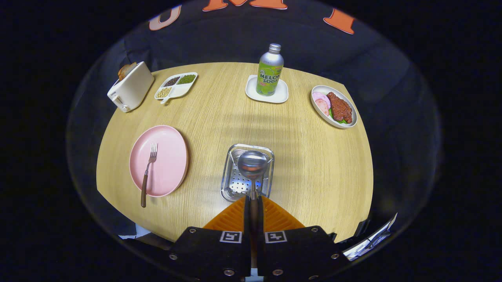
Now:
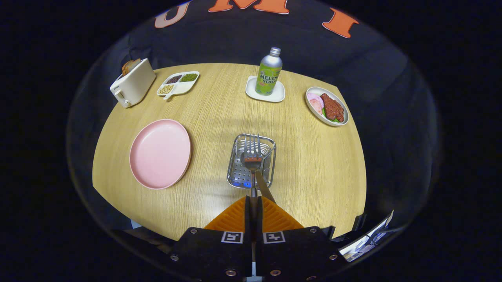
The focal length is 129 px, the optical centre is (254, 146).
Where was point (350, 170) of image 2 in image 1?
[357, 175]
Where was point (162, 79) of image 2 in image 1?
[160, 81]
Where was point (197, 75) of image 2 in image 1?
[195, 76]
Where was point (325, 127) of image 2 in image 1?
[332, 129]
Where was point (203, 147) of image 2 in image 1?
[201, 153]
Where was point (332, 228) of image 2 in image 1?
[334, 234]
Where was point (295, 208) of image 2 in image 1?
[296, 215]
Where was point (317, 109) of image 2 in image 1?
[323, 109]
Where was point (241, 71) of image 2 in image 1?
[241, 70]
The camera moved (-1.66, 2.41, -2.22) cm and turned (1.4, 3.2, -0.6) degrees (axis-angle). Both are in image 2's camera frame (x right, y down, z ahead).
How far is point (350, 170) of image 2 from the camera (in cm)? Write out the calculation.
In image 1: (357, 175)
Lens distortion: too large to triangulate
Depth ≈ 33.5 cm
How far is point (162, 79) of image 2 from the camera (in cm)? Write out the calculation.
In image 1: (160, 81)
Lens distortion: too large to triangulate
Depth ≈ 39.9 cm
